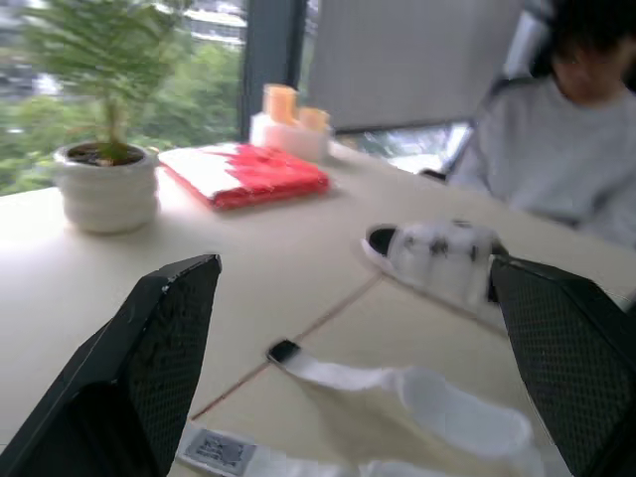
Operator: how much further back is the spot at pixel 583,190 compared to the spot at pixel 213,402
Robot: My estimate is 668 mm.
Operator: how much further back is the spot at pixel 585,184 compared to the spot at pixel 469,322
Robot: My estimate is 551 mm.
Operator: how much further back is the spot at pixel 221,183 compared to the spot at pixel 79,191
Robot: My estimate is 134 mm.
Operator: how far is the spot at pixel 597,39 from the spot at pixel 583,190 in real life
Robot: Just about 328 mm.
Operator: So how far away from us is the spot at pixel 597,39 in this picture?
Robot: About 822 mm from the camera.
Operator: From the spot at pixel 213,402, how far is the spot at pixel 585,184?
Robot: ~1002 mm
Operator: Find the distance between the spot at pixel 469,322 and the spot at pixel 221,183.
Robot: I'd say 346 mm.
